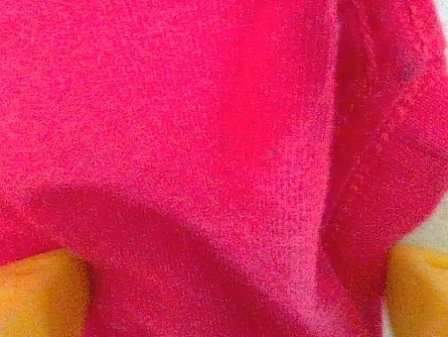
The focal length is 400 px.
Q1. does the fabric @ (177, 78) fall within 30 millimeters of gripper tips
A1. nope

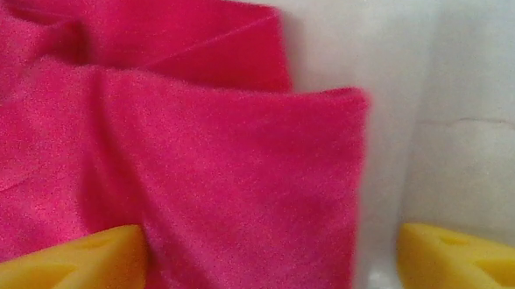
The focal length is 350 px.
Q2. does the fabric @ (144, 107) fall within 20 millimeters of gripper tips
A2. nope

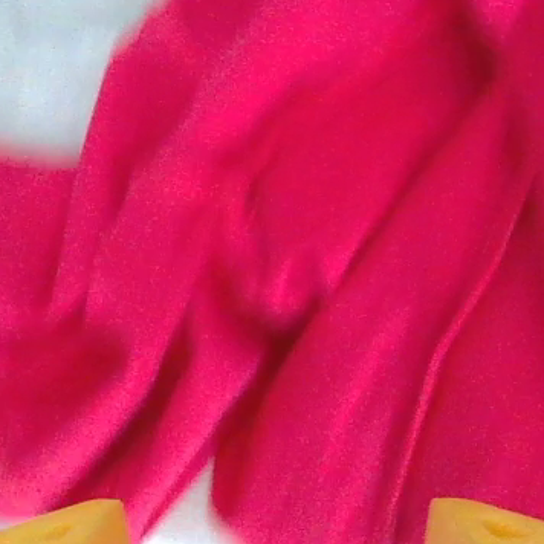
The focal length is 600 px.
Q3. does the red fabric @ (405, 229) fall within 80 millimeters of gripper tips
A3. nope

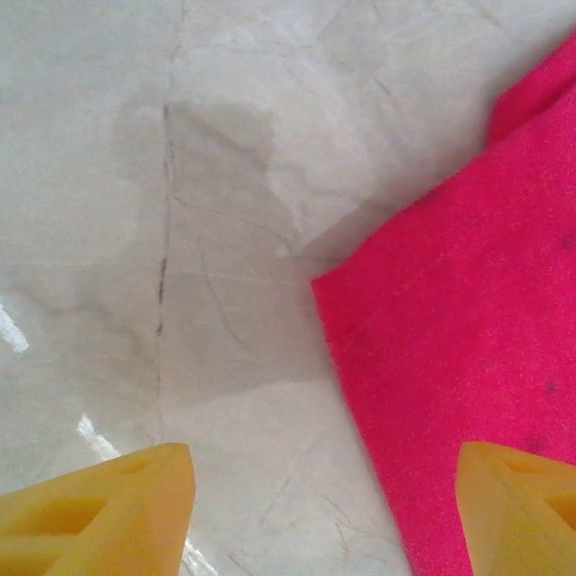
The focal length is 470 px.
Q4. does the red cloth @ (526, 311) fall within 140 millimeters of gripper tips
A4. yep

